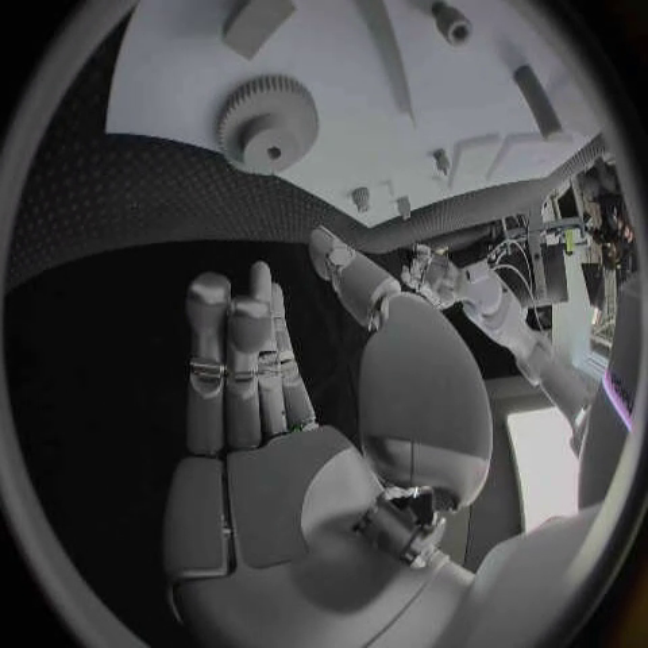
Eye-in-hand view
Between pixel (416, 174) and pixel (200, 174), the object deeper in the scene is pixel (416, 174).
By my estimate, pixel (381, 174) is 17.5 cm from the camera.
Comparing how far pixel (303, 134) and pixel (240, 205) are from the camera, the nearer is pixel (303, 134).
By my estimate, pixel (219, 169) is 11.2 cm from the camera.
In camera coordinates, pixel (207, 161) has a depth of 9.9 cm.
